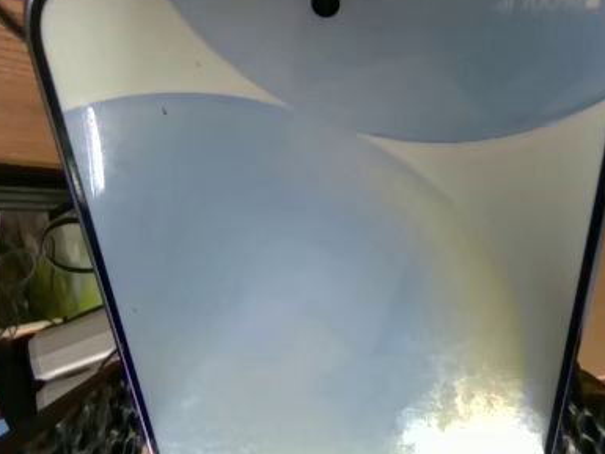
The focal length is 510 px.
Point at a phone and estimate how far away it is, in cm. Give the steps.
Pixel: (337, 115)
Edges: (80, 218), (604, 218)
Size in pixels = 604 - 80 = 524 px
Physical size: about 7.4 cm
Depth = focal length * physical size / size in pixels = 510 * 7.4 / 524 = 7.2 cm
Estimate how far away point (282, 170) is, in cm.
6.9
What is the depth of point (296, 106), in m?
0.065
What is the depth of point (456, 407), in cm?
8.7
